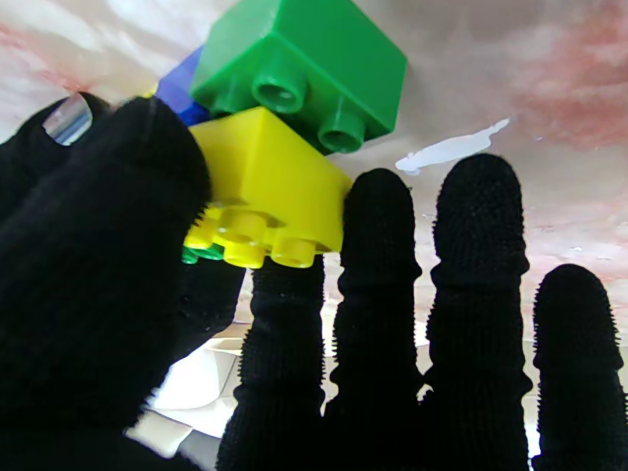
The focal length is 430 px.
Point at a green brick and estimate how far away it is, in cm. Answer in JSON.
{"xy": [298, 57], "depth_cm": 7.8}
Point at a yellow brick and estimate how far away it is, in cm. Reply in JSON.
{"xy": [281, 188], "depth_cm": 9.4}
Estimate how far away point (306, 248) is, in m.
0.107
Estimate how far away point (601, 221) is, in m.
0.166
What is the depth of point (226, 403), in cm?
65.1
